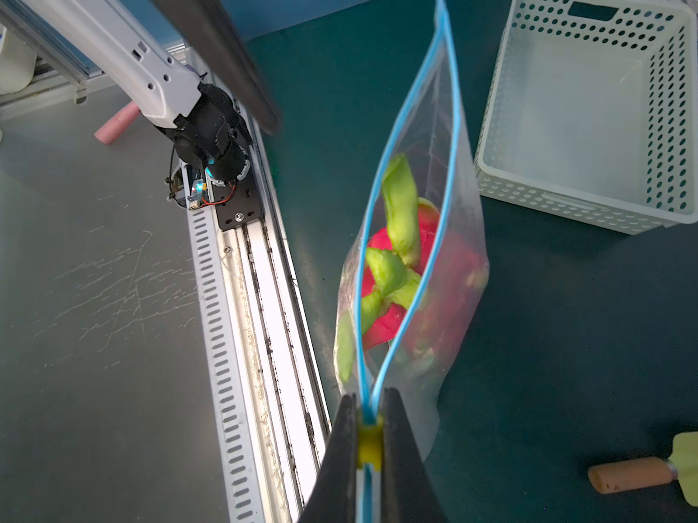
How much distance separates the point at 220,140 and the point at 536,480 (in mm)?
541

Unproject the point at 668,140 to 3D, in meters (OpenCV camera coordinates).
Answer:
(0.455, -0.161, 0.398)

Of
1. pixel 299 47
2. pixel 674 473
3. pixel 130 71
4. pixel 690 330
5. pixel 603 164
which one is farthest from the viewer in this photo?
pixel 299 47

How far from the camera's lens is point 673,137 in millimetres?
389

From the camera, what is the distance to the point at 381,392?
91 mm

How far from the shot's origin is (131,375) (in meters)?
0.42

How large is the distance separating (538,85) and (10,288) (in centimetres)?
90.7

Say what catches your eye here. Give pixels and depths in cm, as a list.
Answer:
- green mat (571, 316): 38.9 cm

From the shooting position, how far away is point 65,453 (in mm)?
400

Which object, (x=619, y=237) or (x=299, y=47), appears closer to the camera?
(x=619, y=237)

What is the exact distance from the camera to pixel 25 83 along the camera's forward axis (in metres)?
0.57

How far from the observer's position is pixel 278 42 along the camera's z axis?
558mm

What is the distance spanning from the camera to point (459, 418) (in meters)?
0.37

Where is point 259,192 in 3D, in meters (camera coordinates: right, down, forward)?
(-0.141, -0.103, 0.465)

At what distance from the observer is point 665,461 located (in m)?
0.33

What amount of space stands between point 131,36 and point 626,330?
645 mm

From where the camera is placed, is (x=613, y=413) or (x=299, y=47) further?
(x=299, y=47)

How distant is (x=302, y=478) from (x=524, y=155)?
52.8 cm
